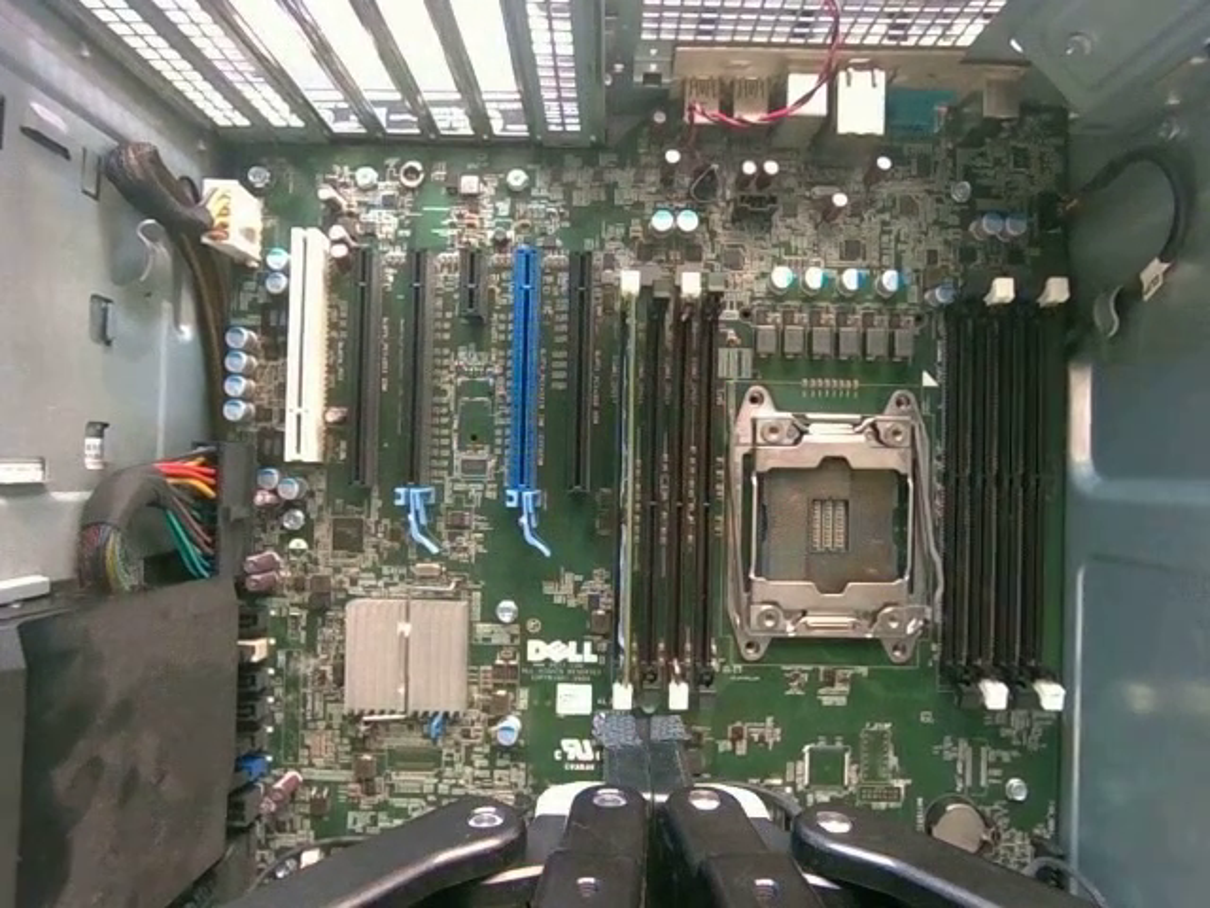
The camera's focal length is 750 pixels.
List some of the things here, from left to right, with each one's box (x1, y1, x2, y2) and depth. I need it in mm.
1. black plastic cover: [0, 579, 236, 908], 200 mm
2. multicolored wire bundle: [78, 448, 217, 592], 253 mm
3. green computer motherboard: [234, 110, 1066, 863], 272 mm
4. white PCI slot: [284, 229, 329, 463], 275 mm
5. black PCIe slot: [350, 246, 384, 486], 278 mm
6. black PCIe slot: [399, 250, 429, 484], 276 mm
7. black RAM slot: [458, 248, 486, 322], 279 mm
8. blue PCIe slot: [505, 246, 550, 556], 274 mm
9. black PCIe slot: [567, 252, 594, 492], 280 mm
10. black PCIe slot: [666, 305, 696, 666], 283 mm
11. black RAM slot: [942, 306, 966, 675], 279 mm
12. black RAM slot: [1027, 306, 1068, 677], 283 mm

